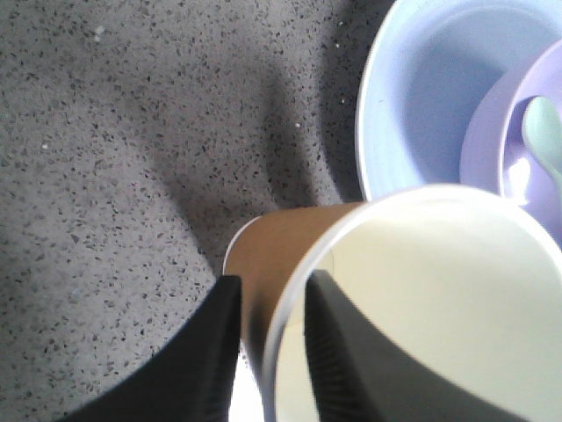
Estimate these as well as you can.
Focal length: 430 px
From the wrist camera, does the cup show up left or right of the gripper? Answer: right
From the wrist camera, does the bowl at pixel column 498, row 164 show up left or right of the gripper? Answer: right
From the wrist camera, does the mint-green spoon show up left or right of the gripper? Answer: right
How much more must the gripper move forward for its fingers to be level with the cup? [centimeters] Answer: 1.7
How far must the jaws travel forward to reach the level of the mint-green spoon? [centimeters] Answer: 13.2
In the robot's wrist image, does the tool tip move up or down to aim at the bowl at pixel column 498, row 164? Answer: up
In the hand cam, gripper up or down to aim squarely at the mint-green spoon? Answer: up
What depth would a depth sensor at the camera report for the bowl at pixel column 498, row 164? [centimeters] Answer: 19.2
